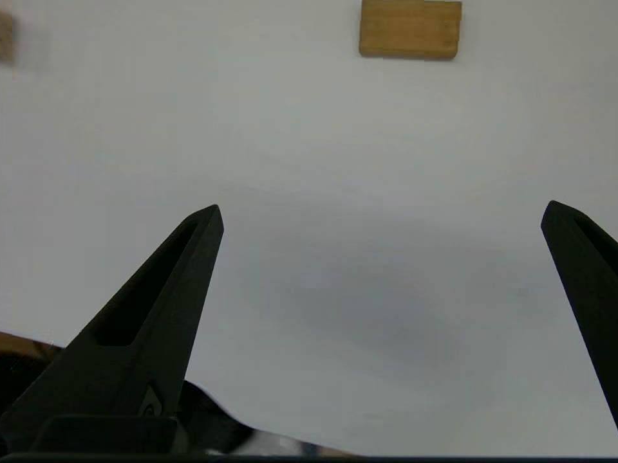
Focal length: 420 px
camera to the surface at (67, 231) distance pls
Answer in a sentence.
It's 36.4cm away.

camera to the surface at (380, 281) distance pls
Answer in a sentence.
It's 32.9cm away.

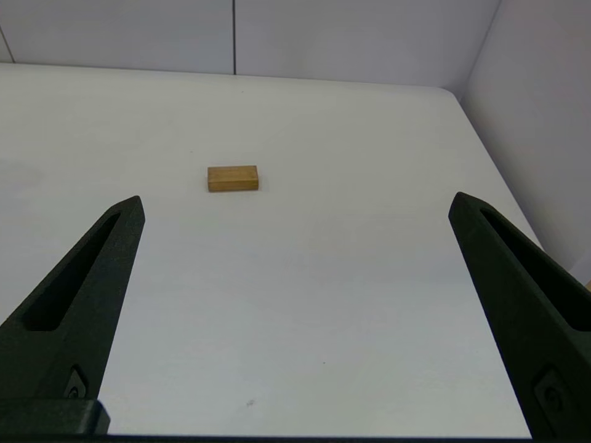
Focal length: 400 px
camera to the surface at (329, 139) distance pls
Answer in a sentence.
It's 54.0cm away.

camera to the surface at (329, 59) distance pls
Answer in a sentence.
It's 64.7cm away.

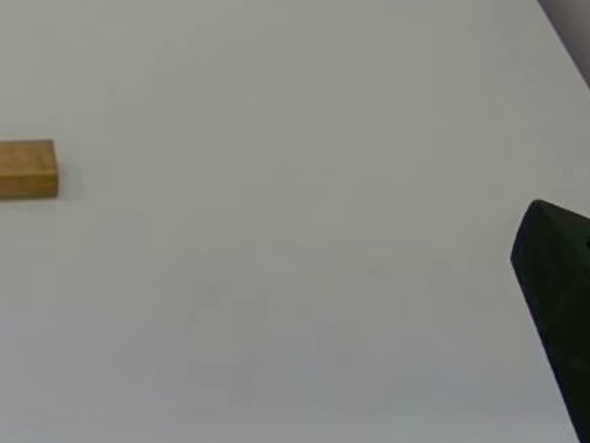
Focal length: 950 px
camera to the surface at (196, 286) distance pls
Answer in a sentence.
It's 41.5cm away.

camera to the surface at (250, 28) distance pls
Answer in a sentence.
It's 58.9cm away.

